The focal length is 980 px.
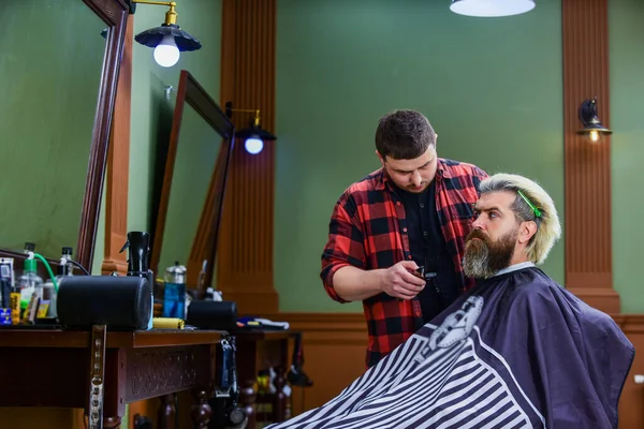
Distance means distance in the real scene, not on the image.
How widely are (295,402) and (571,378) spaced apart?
3.72 meters

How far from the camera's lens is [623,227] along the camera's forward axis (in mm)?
6223

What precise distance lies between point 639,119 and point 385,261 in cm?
387

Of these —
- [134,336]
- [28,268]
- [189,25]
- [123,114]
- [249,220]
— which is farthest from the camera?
[249,220]

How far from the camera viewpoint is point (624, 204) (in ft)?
20.5

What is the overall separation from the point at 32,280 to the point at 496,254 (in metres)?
1.33

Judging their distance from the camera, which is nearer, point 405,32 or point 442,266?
point 442,266

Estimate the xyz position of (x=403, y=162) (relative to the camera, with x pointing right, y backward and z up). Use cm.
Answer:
(23, -284, 15)

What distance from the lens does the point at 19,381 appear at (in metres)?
2.29

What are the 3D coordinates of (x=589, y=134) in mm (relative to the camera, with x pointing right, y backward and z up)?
(1684, -6152, 503)

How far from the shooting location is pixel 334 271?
294 centimetres

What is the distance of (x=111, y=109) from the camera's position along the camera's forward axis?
11.1 feet

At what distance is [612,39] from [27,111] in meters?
4.49

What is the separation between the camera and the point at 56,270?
3.07m

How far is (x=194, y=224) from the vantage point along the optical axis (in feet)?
15.9

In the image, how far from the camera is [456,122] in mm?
6293

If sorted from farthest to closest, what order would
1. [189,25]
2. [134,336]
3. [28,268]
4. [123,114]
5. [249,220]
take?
1. [249,220]
2. [189,25]
3. [123,114]
4. [28,268]
5. [134,336]

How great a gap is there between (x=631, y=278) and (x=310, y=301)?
204 cm

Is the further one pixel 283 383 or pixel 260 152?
pixel 260 152

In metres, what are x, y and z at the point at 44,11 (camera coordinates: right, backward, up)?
(-0.85, -3.01, 0.63)

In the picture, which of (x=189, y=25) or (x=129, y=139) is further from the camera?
(x=189, y=25)

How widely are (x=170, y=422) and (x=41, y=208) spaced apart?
1.38 meters

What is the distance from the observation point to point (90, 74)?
10.9 feet
